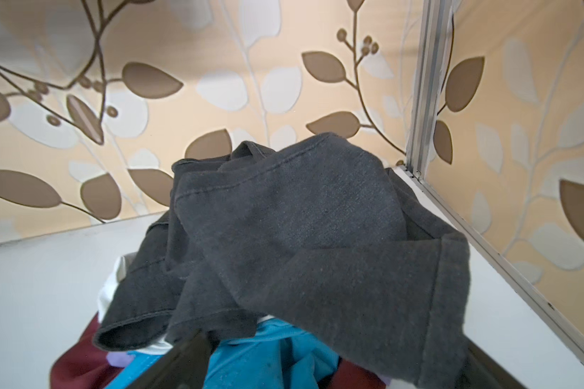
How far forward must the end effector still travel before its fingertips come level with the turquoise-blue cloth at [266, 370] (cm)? 4.4 cm.
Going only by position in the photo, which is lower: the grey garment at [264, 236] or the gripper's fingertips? The gripper's fingertips.
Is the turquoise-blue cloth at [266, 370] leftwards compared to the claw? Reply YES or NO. YES.
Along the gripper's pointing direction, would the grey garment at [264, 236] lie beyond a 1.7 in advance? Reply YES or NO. YES.
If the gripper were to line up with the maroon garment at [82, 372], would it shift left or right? Left.
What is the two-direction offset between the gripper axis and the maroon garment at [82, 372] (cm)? 20.7 cm to the left and 12.4 cm down.
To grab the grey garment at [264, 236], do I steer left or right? Left.
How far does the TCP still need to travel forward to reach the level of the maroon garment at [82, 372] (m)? 0.064 m.
